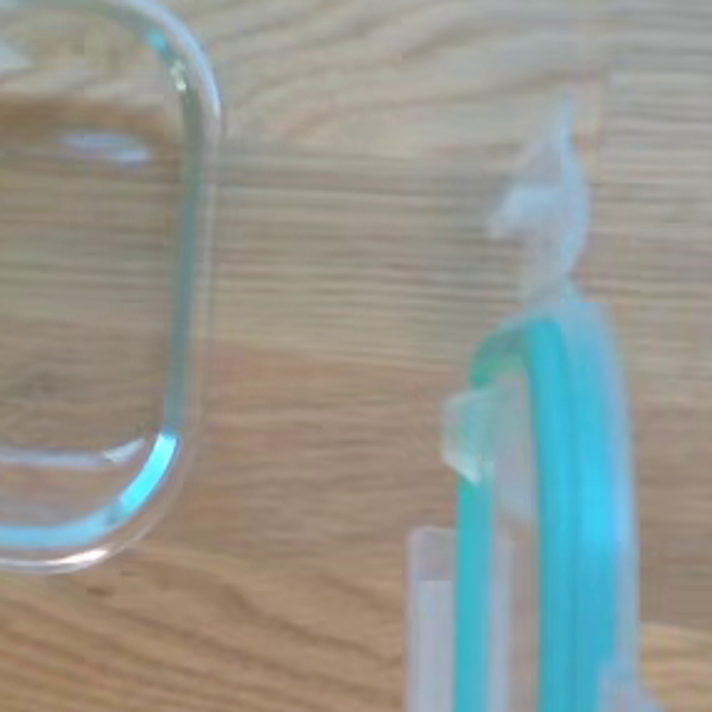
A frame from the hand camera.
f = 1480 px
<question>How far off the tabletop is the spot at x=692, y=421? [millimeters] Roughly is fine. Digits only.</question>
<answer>0</answer>
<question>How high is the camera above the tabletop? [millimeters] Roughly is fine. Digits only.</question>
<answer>366</answer>
